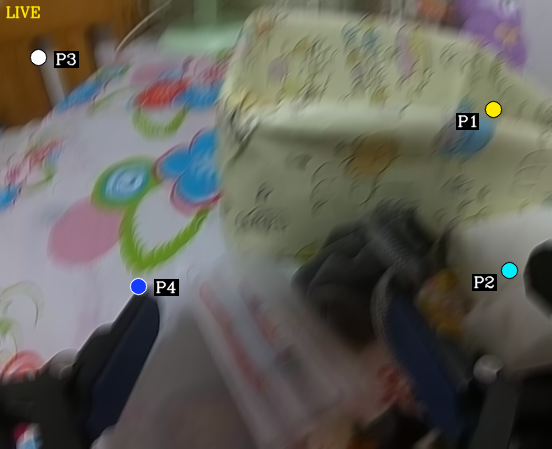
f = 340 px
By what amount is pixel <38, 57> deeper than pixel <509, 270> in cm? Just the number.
44.6
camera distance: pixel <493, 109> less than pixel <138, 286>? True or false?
false
